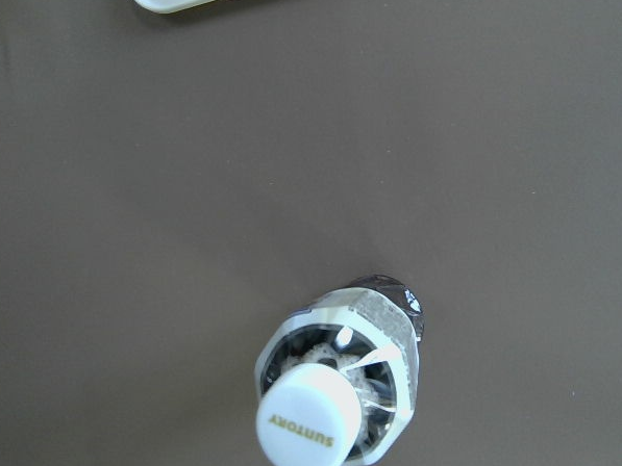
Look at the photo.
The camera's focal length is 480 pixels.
**Can you tell if the spot at (145, 147) is closer to the camera than the spot at (392, 392)? Answer yes or no.**
no

